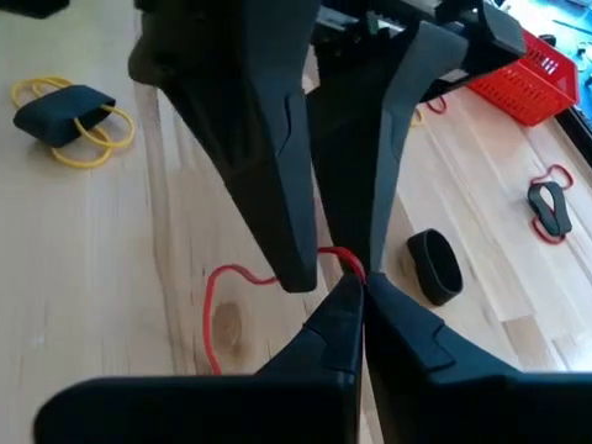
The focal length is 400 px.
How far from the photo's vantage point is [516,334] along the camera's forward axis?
28.1cm

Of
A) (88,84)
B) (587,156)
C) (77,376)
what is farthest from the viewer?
(587,156)

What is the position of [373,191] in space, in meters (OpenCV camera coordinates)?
(0.023, -0.009, 0.117)

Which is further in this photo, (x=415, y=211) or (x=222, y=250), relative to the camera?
(x=415, y=211)

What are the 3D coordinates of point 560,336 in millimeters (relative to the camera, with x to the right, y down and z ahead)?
(207, 90, 295)

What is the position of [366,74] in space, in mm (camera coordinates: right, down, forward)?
(22, -46, 124)

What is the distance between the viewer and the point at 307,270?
0.105 metres

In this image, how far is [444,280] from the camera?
0.271 meters

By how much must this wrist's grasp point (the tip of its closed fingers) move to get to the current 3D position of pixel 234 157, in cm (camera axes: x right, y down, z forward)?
(-3.6, -3.6, 0.0)

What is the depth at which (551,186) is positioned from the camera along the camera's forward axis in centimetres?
36.4

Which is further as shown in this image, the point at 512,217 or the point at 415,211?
the point at 512,217

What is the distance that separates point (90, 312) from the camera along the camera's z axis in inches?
7.87

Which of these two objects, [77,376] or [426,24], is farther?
[77,376]

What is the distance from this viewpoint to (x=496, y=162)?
1.302 feet

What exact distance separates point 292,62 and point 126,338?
0.530ft

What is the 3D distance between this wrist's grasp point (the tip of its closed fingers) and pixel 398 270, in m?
0.178

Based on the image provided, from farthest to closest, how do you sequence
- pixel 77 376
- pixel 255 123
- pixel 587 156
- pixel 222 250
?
pixel 587 156, pixel 222 250, pixel 77 376, pixel 255 123

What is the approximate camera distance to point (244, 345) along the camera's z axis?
8.46 inches

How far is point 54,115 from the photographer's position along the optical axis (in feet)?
0.737

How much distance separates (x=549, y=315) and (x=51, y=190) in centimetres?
35.7

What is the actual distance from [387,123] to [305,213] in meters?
0.040

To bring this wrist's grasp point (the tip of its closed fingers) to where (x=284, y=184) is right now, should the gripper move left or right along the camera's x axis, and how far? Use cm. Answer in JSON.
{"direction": "left", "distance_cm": 2.2}

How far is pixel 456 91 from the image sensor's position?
1.467 feet

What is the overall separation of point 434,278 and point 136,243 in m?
0.186

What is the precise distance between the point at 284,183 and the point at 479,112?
41.9cm

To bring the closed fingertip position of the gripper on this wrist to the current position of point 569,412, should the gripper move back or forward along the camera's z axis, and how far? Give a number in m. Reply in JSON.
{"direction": "back", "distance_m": 0.075}

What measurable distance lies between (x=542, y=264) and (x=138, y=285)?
1.053ft
